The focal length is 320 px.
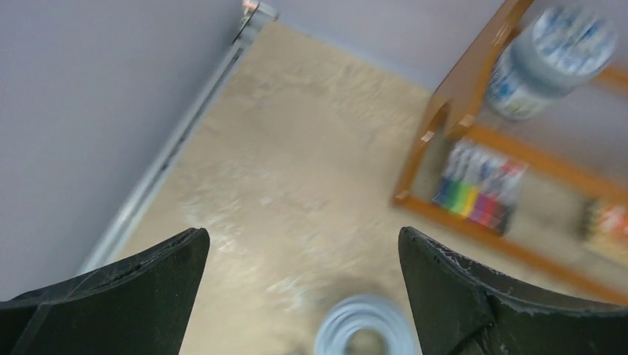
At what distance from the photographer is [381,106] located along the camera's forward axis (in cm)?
46.8

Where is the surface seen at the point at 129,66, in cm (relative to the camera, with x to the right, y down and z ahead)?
(-20.5, -12.3, 34.2)

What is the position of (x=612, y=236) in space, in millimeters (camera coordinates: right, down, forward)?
(380, 72, 408)

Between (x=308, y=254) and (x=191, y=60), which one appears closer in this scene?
(x=308, y=254)

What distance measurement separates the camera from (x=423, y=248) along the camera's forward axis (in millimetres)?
115

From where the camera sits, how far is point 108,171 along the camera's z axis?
1.243 ft

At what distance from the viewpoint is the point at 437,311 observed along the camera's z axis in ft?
0.333

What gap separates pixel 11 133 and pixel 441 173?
0.448 m

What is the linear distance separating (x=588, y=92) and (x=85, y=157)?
57.2cm

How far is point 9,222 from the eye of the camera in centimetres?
29.0

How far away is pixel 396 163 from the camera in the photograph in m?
0.444

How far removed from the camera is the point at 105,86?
1.064 ft

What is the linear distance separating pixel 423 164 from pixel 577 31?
224 millimetres

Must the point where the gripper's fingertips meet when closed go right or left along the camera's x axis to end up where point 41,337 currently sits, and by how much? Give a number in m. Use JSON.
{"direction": "left", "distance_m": 0.045}

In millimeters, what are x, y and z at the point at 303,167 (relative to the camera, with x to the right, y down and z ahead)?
(-21, -18, 434)

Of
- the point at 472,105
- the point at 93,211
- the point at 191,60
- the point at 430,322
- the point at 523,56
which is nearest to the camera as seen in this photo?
the point at 430,322

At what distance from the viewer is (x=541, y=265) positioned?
1.307 feet

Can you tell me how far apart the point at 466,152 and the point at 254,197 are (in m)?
0.287

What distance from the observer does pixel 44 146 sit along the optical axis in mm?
290

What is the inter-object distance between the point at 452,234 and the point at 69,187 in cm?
45.6

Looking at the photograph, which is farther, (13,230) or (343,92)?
(343,92)

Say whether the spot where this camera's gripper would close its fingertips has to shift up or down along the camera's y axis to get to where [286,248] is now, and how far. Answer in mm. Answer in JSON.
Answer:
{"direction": "down", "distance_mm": 60}

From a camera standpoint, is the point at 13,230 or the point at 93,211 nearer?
the point at 13,230

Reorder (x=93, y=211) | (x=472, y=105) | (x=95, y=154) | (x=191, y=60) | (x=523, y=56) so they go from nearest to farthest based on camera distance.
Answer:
(x=523, y=56)
(x=472, y=105)
(x=95, y=154)
(x=93, y=211)
(x=191, y=60)

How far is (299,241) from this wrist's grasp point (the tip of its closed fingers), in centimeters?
26.4

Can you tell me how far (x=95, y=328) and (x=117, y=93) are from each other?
341 mm

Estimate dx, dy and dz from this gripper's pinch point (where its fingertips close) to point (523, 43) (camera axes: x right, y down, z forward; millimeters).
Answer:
(171, -134, 102)
